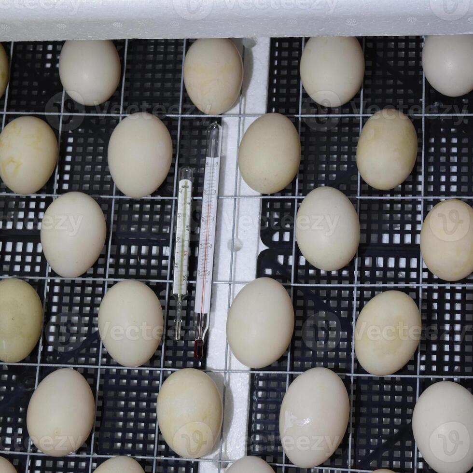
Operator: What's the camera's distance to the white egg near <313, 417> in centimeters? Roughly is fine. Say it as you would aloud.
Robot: Sixty-two centimetres
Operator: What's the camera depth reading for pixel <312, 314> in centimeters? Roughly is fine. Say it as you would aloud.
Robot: Sixty-six centimetres
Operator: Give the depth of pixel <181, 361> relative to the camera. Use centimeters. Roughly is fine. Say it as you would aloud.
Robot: Sixty-seven centimetres
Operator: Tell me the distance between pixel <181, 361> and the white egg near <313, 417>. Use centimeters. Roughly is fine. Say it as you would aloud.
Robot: Eleven centimetres
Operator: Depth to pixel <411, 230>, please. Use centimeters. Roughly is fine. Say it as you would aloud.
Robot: Sixty-six centimetres
